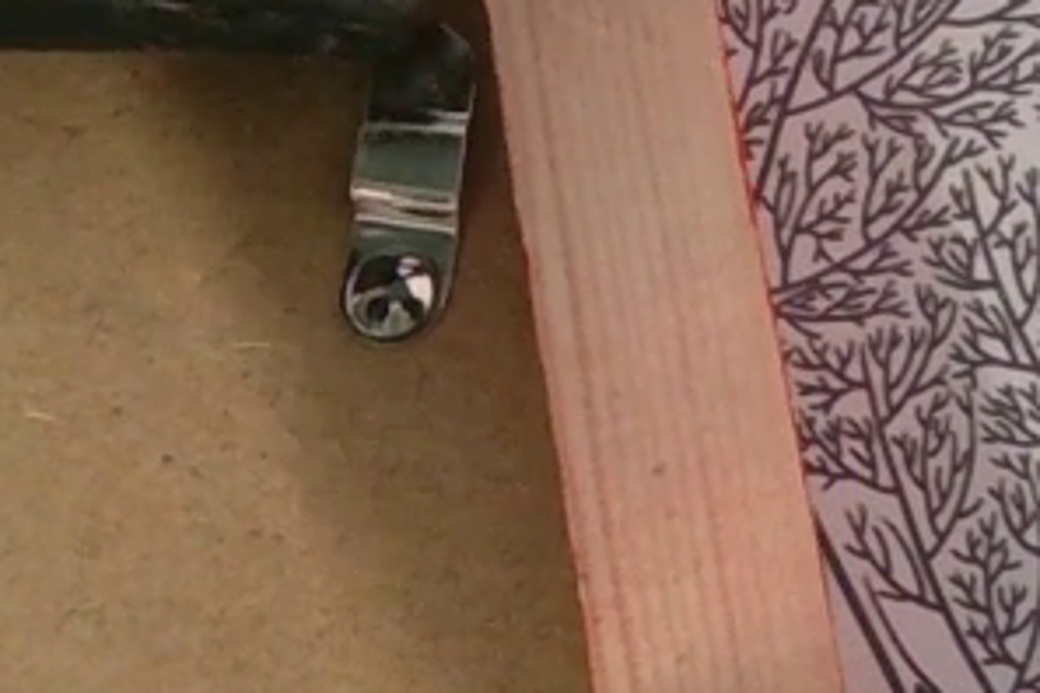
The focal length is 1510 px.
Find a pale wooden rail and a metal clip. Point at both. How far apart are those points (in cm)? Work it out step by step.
Pale wooden rail: pixel (618, 155), depth ≈ 9.6 cm
Metal clip: pixel (407, 208), depth ≈ 10.5 cm
Offset across the image ≈ 1.6 cm
Depth offset = 10.5 - 9.6 = 0.9 cm
Total distance = √(offset across the image² + depth offset²) = √(1.6² + 0.9²) = 1.8 cm
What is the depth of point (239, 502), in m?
0.104
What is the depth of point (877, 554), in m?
0.112
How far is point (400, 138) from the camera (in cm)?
10.6
